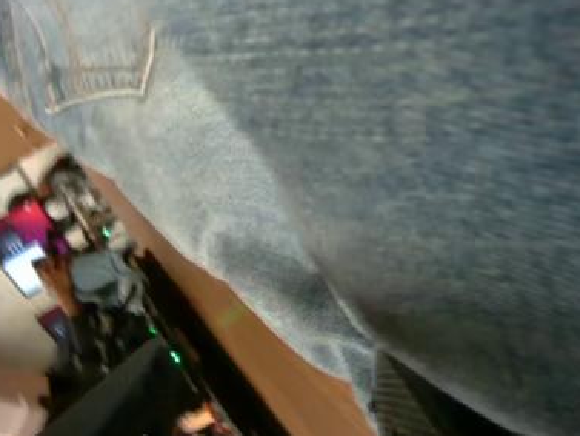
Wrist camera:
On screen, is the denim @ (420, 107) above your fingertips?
yes

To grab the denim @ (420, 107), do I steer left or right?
right

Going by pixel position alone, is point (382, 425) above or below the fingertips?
below

